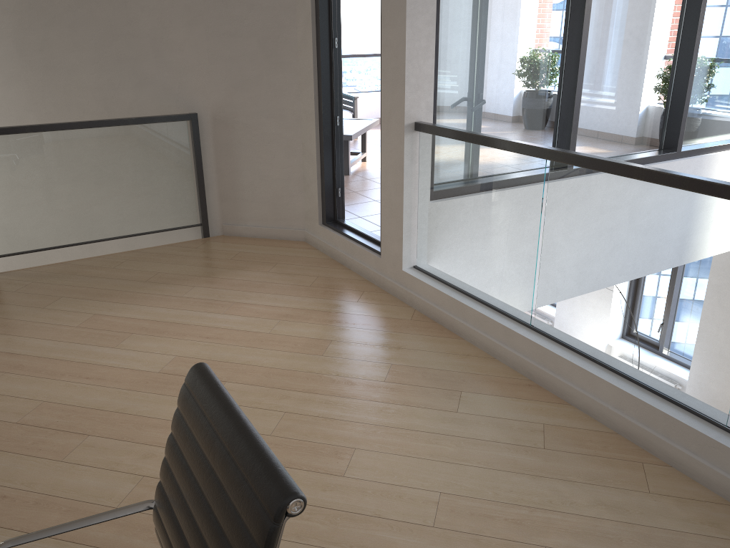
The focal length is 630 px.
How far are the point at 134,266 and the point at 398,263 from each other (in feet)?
6.51

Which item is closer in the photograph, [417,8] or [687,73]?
[417,8]

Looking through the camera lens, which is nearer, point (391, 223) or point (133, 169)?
point (391, 223)

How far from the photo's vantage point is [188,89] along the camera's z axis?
4.92m

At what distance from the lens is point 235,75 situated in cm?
479

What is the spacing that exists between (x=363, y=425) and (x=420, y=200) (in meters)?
1.55

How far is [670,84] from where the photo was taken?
16.3 ft

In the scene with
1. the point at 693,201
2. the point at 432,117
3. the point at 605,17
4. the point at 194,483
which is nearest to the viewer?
the point at 194,483

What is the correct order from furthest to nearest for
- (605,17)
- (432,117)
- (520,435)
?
(605,17)
(432,117)
(520,435)

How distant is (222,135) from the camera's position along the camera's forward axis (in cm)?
499

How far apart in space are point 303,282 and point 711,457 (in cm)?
266

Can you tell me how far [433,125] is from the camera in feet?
11.6

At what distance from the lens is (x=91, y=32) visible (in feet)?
16.3

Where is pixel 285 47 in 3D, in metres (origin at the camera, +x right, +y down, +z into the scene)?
(-0.58, -1.65, 4.63)

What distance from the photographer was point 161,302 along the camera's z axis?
4006mm

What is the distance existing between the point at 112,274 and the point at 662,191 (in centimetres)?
359

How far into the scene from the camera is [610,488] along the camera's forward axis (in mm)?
2368

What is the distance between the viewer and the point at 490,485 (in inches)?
94.1

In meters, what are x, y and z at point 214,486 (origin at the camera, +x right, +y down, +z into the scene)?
(-0.25, 0.36, 1.07)

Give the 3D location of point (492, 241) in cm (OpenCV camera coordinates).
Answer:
(66, -17, 330)

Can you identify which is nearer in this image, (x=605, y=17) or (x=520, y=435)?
(x=520, y=435)

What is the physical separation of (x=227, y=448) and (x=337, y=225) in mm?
3786

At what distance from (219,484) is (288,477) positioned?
7.2 inches
